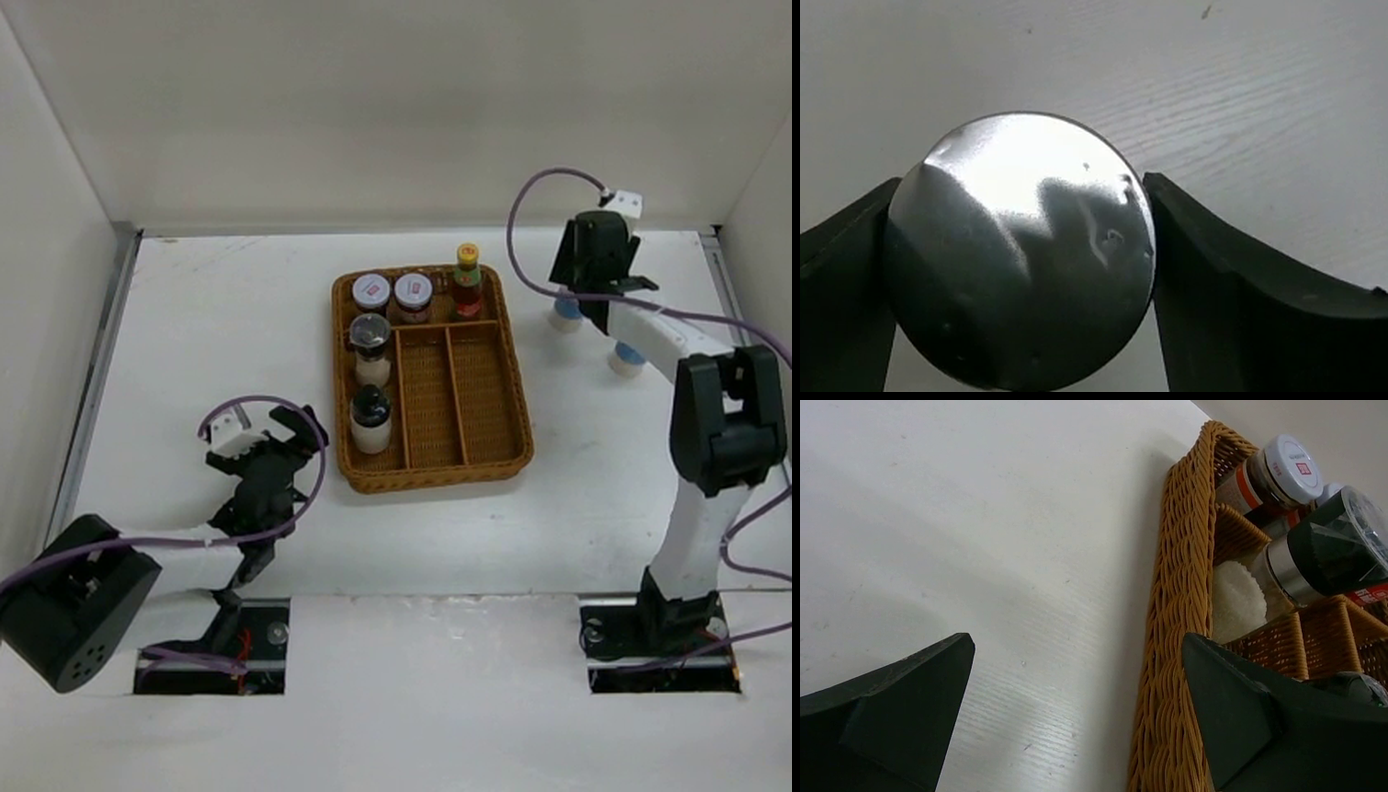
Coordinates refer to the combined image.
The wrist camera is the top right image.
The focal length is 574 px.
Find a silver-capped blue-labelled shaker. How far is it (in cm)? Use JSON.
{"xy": [1020, 264], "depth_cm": 10.8}
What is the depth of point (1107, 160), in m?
0.11
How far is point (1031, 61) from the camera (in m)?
0.28
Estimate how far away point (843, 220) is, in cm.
11.1
